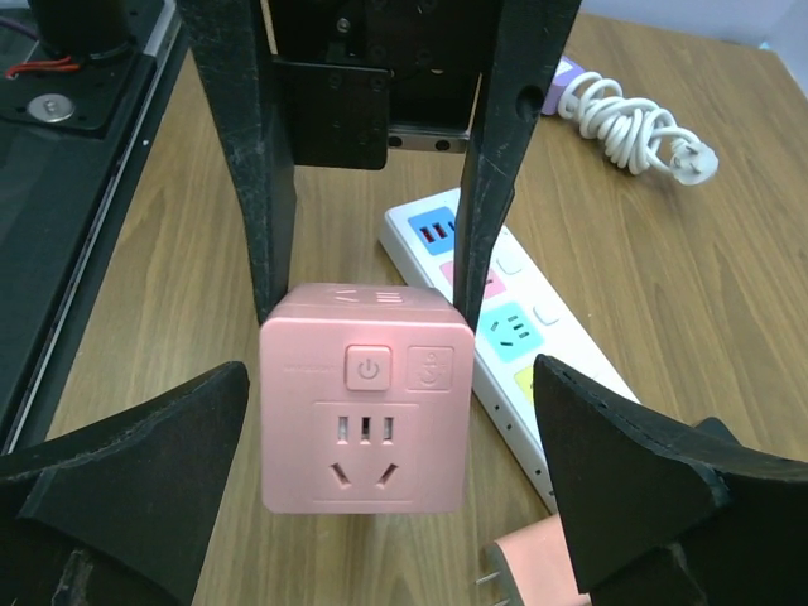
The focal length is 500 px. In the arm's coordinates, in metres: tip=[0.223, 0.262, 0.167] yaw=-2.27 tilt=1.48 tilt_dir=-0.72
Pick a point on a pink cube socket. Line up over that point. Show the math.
Pink cube socket: pixel (369, 365)
Where the gripper would land: (389, 371)
Error right in the image ≈ -0.010 m
Error up in the image ≈ -0.012 m
Image right, in the arm's axes = (cos(yaw), sin(yaw)) = (cos(-2.27), sin(-2.27)) = (-0.644, -0.765)
Image up, in the arm's axes = (-sin(yaw), cos(yaw)) = (0.765, -0.644)
Move = error right × image right + error up × image up = -0.010 × (-0.644, -0.765) + (-0.012) × (0.765, -0.644) = (-0.003, 0.015) m
Goal = tip + move = (0.223, 0.262) + (-0.003, 0.015) = (0.220, 0.277) m
Distance to move = √((-0.003)² + 0.015²) = 0.015 m
Lined up to begin with (within 0.02 m)? 0.015 < 0.02, so yes
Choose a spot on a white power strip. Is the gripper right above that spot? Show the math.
White power strip: pixel (525, 321)
Where the gripper would land: (389, 371)
Error right in the image ≈ 0.106 m
Error up in the image ≈ 0.099 m
Image right, in the arm's axes = (cos(yaw), sin(yaw)) = (cos(-2.27), sin(-2.27)) = (-0.644, -0.765)
Image up, in the arm's axes = (-sin(yaw), cos(yaw)) = (0.765, -0.644)
Move = error right × image right + error up × image up = 0.106 × (-0.644, -0.765) + 0.099 × (0.765, -0.644) = (0.007, -0.145) m
Goal = tip + move = (0.223, 0.262) + (0.007, -0.145) = (0.230, 0.117) m
Distance to move = √(0.007² + (-0.145)²) = 0.145 m
Lined up (within 0.02 m)? 0.145 ≥ 0.02, so no
